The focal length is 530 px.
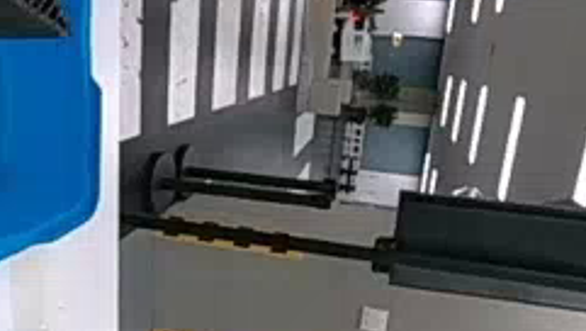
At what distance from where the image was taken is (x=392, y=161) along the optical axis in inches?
465.52

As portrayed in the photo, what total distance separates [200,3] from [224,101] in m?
0.826

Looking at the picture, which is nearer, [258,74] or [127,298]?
[127,298]

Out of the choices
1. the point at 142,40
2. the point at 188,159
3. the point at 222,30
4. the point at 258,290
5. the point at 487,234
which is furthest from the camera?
the point at 222,30

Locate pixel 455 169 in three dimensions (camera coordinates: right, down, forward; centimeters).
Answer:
(267.7, 7.1, 888.3)

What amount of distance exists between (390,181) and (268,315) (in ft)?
31.111

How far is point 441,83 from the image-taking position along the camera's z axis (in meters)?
11.174

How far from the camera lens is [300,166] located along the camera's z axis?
7705 millimetres

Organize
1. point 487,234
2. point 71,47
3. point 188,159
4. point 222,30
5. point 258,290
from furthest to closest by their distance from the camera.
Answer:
point 222,30 > point 188,159 > point 258,290 > point 487,234 > point 71,47

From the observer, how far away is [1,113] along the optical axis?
42.5 cm

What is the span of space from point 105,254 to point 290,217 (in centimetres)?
224.0

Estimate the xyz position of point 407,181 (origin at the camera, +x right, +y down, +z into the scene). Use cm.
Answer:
(250.1, 36.3, 1179.7)

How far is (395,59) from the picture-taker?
37.101 feet

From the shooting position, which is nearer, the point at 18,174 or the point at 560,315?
the point at 18,174

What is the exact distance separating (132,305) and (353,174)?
9.673 metres

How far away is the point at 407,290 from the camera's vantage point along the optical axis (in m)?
2.502

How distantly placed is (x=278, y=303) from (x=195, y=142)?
44.09 inches

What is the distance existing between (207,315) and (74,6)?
8.170ft

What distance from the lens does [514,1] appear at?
288.56 inches

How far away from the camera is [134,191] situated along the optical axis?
2436 mm

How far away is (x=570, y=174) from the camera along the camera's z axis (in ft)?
14.840

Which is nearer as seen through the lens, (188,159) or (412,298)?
(412,298)

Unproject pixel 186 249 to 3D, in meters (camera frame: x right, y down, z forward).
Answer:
(-0.554, 0.435, 2.673)
